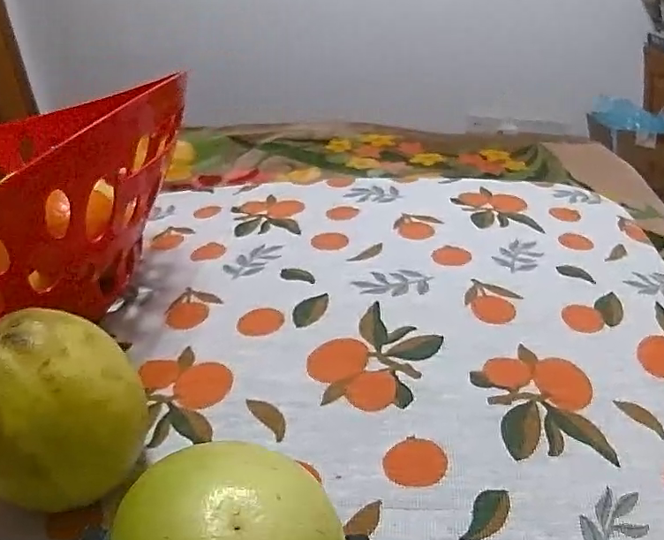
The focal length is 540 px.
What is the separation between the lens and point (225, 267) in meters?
0.286

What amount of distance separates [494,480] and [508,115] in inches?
84.24

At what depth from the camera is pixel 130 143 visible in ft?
0.620

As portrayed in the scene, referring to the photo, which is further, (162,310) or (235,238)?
(235,238)

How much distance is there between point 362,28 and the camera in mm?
1957

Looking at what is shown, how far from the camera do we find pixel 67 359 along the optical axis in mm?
136

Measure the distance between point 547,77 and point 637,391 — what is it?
209.5cm

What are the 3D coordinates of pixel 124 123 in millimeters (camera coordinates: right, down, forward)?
(-71, -55, 181)

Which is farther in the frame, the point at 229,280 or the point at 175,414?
the point at 229,280

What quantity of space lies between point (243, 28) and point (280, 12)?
160 millimetres

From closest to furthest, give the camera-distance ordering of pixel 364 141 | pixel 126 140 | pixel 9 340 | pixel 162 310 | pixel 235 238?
pixel 9 340, pixel 126 140, pixel 162 310, pixel 235 238, pixel 364 141

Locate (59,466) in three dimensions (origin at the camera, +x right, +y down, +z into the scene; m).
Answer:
(-0.075, 0.052, 0.129)

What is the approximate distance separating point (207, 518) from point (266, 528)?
0.40 inches

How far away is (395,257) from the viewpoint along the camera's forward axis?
278 mm

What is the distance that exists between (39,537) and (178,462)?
93 mm

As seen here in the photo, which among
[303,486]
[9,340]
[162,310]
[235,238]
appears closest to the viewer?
[303,486]

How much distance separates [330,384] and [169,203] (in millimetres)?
230

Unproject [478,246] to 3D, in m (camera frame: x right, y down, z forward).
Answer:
(0.078, -0.015, 0.284)

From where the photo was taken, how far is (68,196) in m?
0.173

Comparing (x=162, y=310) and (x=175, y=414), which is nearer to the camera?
(x=175, y=414)

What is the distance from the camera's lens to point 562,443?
16.6cm

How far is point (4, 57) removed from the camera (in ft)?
6.148

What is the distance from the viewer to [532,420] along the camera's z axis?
0.176m
